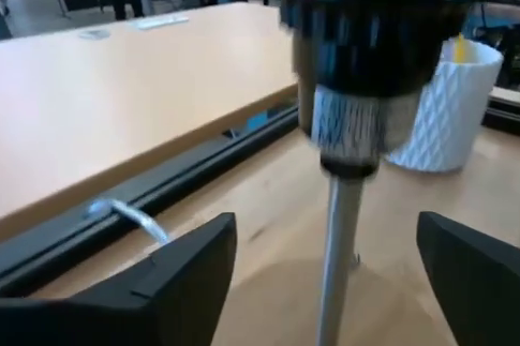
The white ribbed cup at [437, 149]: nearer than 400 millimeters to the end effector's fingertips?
yes
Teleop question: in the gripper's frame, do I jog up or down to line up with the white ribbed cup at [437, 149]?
down
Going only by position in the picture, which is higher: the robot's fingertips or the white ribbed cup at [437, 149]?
the white ribbed cup at [437, 149]
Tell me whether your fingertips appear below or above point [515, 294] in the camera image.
above
